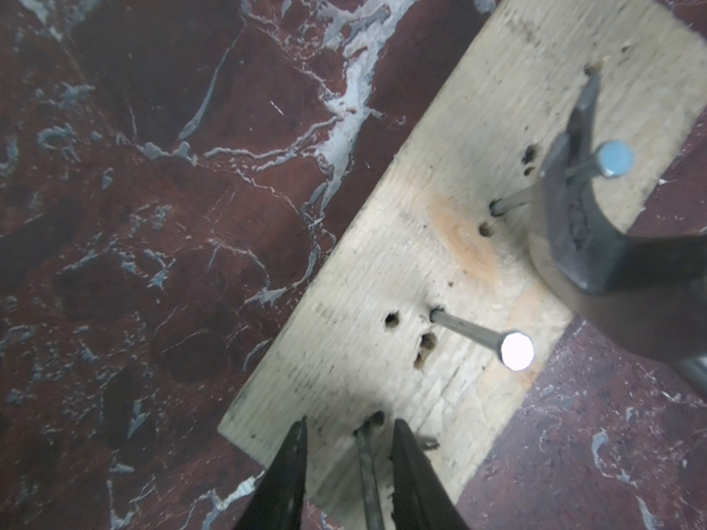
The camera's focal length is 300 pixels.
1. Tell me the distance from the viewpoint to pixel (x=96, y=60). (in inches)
5in
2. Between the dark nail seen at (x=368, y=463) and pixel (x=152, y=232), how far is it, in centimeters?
13cm
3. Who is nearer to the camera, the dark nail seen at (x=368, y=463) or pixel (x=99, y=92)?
the dark nail seen at (x=368, y=463)
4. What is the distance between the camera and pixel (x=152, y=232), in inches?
5in
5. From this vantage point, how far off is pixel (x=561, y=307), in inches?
4in
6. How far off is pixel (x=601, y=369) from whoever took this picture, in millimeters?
143mm
